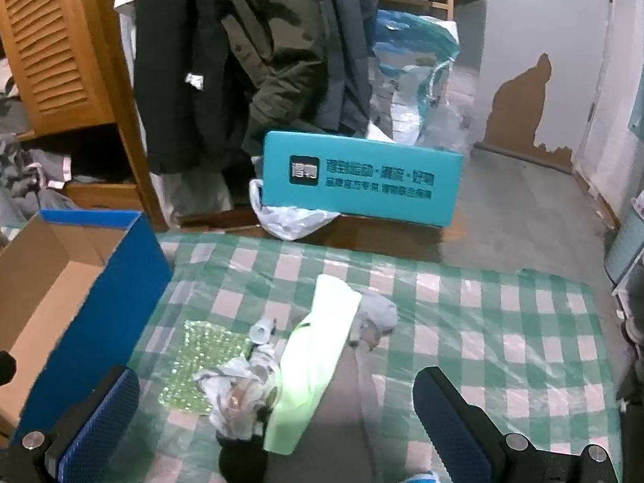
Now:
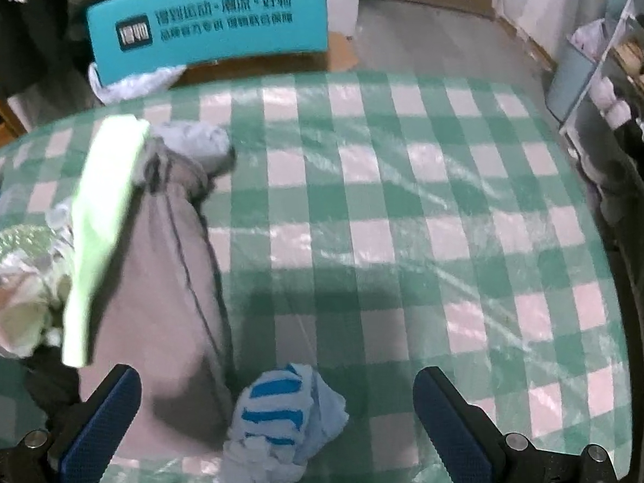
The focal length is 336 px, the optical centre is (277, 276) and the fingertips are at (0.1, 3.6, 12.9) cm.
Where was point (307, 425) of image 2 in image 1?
out of view
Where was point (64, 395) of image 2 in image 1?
[248, 469]
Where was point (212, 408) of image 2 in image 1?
out of view
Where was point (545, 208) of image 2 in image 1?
[583, 384]
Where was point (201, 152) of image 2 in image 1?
[385, 323]
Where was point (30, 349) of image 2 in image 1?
[250, 436]
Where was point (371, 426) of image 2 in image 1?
out of view
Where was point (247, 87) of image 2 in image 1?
[406, 268]
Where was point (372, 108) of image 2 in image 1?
[486, 302]
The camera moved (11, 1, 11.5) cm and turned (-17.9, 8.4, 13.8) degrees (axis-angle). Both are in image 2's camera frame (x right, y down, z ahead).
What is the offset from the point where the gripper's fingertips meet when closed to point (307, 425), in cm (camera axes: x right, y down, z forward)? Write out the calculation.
Match in image 1: out of view, so can't triangulate
Depth by eye ≈ 14.9 cm
Right of the camera ≈ 1.5 cm
Down from the camera ≈ 7.1 cm
Offset = (right, down, depth) - fingertips = (1.5, 7.1, 14.9) - (0.1, 3.6, 12.9) = (1.4, 3.5, 2.0) cm
Would the fingertips close on that exact spot? no
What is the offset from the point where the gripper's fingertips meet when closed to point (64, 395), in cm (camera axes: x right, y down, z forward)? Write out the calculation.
Match in image 1: (248, 469)
Lens distortion: too large to triangulate
Depth by eye ≈ 17.8 cm
Right of the camera ≈ -13.9 cm
Down from the camera ≈ 7.8 cm
Offset = (right, down, depth) - fingertips = (-13.9, 7.8, 17.8) - (0.1, 3.6, 12.9) = (-14.0, 4.2, 4.9) cm
Would the fingertips close on that exact spot? no
